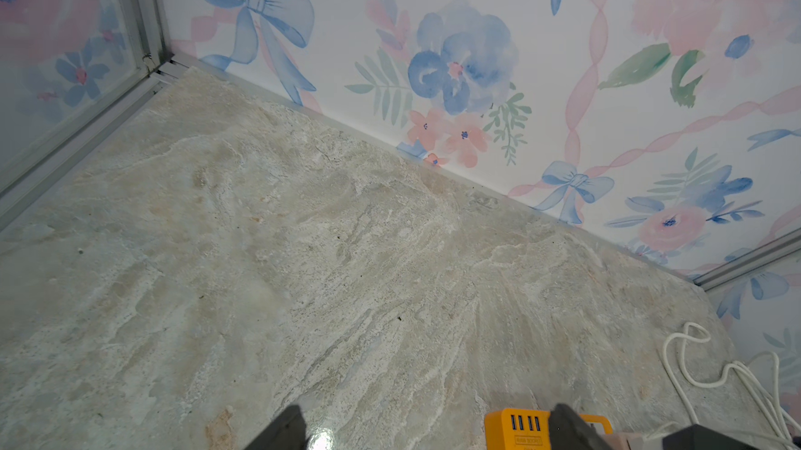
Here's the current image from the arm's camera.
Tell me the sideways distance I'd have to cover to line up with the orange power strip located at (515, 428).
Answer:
8.7 centimetres to the right
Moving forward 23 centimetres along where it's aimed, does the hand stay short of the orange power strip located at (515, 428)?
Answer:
No
